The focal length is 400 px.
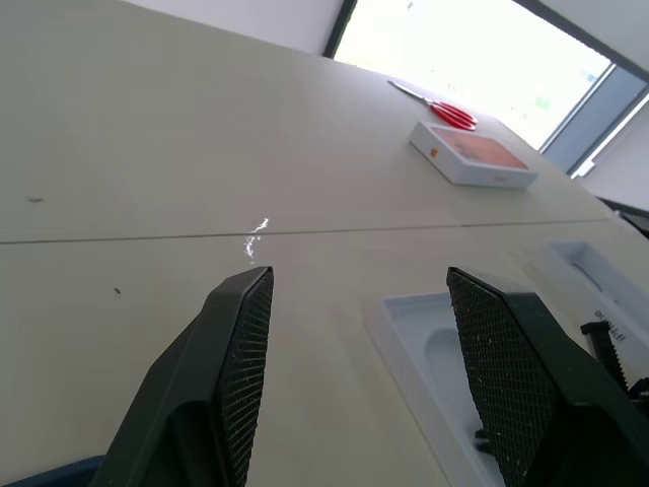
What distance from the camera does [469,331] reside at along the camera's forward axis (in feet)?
0.297

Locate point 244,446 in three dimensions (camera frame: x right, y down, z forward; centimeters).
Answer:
(-1.4, 3.6, 7.1)

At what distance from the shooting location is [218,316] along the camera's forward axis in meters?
0.072

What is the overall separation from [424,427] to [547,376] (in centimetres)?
16.4

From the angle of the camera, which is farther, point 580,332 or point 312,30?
point 312,30

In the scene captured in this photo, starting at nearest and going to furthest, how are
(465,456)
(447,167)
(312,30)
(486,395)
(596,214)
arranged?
(486,395)
(465,456)
(447,167)
(596,214)
(312,30)

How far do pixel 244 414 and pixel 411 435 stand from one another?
0.508 feet

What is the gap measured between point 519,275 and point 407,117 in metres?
0.310

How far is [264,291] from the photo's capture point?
0.094 metres

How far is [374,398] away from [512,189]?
439 mm

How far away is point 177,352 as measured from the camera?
2.59 inches

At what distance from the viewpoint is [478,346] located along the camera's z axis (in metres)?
0.085

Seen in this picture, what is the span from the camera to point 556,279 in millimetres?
388

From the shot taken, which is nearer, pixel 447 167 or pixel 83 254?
pixel 83 254

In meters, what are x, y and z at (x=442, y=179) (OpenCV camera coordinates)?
(0.139, -0.078, 0.464)

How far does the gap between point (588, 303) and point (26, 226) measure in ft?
1.407

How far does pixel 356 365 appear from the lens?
0.217 metres

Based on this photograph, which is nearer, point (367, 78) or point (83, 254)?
point (83, 254)

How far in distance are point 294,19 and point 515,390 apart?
927 mm

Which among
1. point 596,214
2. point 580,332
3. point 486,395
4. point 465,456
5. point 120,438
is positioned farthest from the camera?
point 596,214

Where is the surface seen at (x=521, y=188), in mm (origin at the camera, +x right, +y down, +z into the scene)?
(281, -83, 561)

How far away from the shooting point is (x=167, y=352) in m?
0.067

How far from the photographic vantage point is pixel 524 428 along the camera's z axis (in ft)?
0.218
